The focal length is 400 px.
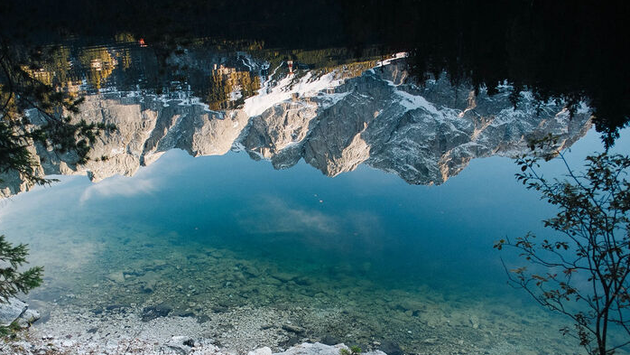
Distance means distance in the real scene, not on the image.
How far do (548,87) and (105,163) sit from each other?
2095 cm

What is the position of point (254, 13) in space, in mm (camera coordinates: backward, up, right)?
(-49644, 20249, -7400)

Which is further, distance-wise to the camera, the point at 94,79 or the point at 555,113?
the point at 94,79

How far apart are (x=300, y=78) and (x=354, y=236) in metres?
17.4

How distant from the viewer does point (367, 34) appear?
114 feet

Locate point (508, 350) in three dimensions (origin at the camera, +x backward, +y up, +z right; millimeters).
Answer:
(-8183, -3494, 3904)

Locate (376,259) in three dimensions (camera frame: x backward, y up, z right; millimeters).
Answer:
(-11826, -2397, 1804)

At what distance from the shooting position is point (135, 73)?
2916 cm

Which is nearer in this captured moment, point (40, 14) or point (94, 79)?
point (94, 79)

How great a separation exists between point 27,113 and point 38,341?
1937cm

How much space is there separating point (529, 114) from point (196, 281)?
16.7 meters

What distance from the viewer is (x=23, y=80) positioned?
27.8 feet

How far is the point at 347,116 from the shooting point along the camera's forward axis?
22754 mm

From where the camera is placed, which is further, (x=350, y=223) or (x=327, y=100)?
(x=327, y=100)

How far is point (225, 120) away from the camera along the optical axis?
74.8ft

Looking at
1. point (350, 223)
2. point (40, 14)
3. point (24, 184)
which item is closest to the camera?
point (350, 223)

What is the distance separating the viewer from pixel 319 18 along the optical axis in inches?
1673

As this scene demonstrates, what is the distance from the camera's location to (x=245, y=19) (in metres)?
47.3

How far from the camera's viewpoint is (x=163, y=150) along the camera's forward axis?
70.1 feet

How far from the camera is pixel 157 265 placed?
36.8 ft

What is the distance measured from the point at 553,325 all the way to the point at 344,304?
181 inches

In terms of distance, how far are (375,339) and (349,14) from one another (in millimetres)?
38608

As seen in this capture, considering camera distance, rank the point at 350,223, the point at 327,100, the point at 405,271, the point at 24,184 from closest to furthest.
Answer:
the point at 405,271 < the point at 350,223 < the point at 24,184 < the point at 327,100
